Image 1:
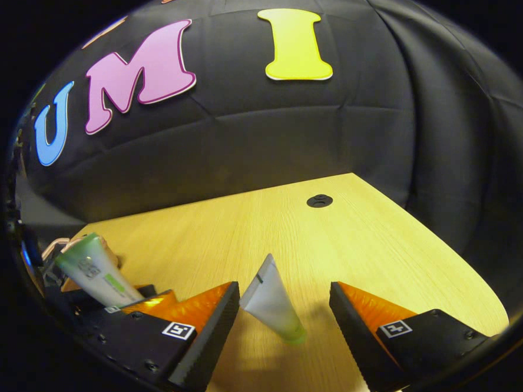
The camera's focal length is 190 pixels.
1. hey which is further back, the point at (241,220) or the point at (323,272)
The point at (241,220), it's more distant.
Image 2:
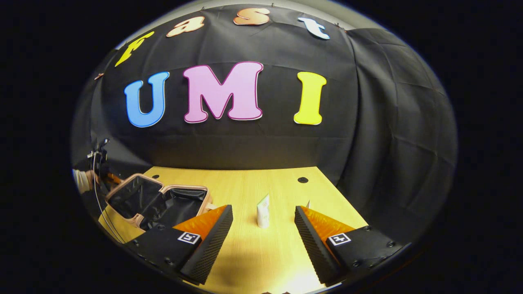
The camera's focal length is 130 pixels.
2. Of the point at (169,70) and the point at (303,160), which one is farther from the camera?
It's the point at (303,160).
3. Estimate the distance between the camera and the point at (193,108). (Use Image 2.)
The depth is 19.0 in.
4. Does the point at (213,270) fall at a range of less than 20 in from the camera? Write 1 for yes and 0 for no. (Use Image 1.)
1
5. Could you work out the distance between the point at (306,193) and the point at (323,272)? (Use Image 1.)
I'd say 10.0 in.
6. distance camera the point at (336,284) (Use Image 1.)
Roughly 5.0 in.
